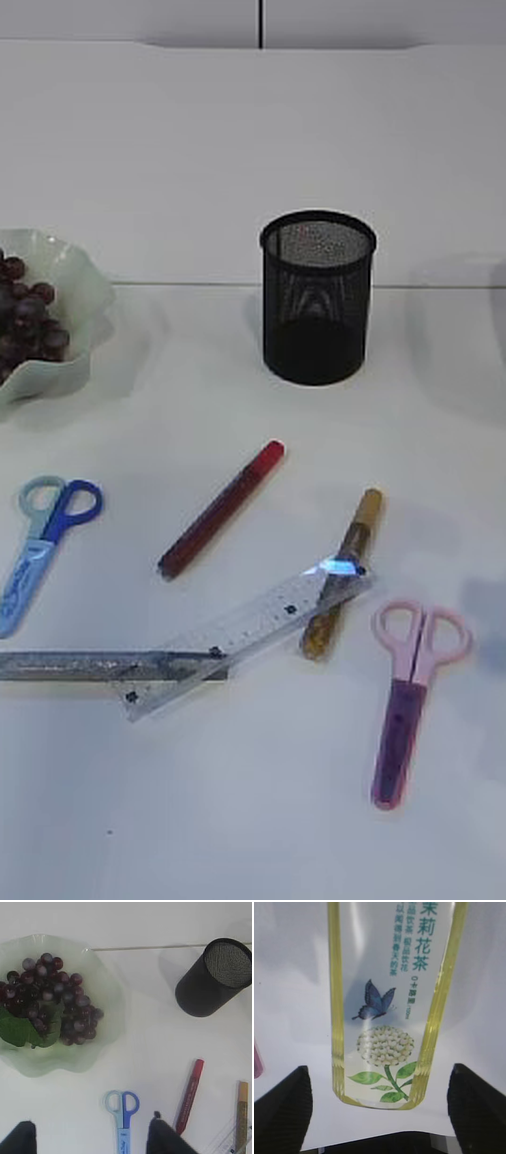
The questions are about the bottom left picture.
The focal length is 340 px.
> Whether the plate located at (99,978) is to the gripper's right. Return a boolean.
true
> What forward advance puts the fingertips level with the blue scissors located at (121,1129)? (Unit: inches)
roughly 12.4 inches
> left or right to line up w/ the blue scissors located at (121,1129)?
right
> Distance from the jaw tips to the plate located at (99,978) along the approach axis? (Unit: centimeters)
roughly 41.6 centimeters
